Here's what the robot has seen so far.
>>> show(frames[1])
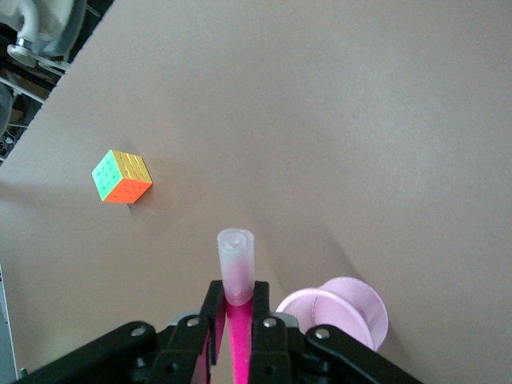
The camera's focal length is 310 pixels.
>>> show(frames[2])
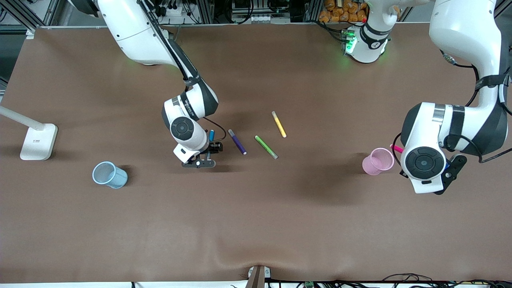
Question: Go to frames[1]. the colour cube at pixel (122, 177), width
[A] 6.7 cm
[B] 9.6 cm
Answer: [B]

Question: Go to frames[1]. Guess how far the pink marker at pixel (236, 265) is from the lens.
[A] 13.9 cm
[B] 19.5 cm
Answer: [A]

